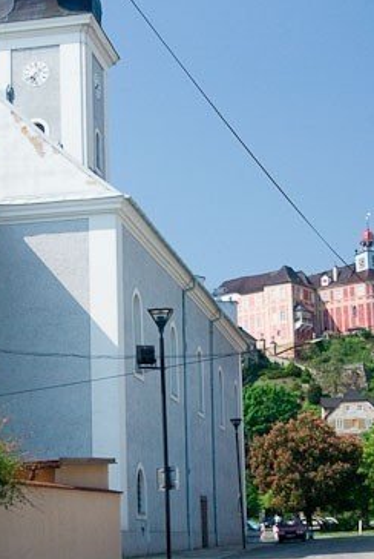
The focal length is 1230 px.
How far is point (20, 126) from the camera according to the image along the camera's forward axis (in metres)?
35.6

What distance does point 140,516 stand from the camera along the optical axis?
1362 inches

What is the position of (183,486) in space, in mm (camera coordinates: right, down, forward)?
(-130, 7134, 42155)

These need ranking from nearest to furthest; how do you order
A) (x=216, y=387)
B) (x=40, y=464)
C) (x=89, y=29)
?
(x=40, y=464), (x=89, y=29), (x=216, y=387)

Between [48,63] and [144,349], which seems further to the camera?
[48,63]

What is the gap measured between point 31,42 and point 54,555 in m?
29.7

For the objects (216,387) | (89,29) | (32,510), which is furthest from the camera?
(216,387)

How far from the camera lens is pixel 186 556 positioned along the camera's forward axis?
37.2 meters

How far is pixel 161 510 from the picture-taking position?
123ft

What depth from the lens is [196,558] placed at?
119 feet

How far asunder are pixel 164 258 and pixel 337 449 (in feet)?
133

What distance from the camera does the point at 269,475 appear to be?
3105 inches

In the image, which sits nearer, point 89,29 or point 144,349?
point 144,349

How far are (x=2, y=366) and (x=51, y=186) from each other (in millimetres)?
5298

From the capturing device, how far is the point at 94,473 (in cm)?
2473

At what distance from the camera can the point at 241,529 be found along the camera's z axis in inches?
2163

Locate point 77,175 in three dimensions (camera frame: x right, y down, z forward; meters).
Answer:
(-3.13, -2.94, 35.04)

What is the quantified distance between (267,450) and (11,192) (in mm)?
47106

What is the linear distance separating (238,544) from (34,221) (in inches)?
948

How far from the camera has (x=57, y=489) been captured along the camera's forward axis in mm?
18410

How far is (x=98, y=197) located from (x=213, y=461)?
1934 cm

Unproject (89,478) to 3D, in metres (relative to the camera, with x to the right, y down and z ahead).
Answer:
(-1.97, 4.01, 24.57)
